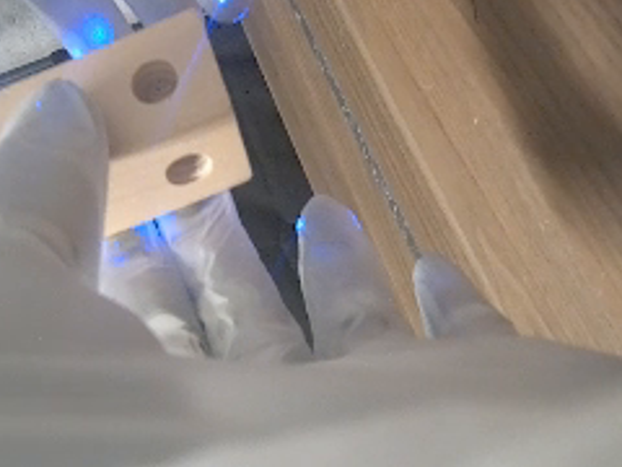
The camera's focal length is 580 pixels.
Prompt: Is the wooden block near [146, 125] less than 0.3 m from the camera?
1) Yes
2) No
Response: 1

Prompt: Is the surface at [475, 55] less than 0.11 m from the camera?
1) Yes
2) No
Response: 2

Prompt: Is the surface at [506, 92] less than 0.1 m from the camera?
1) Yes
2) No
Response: 2

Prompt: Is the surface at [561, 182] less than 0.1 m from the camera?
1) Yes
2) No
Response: 2

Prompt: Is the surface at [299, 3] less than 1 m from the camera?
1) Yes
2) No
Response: 1

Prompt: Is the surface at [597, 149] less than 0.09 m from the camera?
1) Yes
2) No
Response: 2

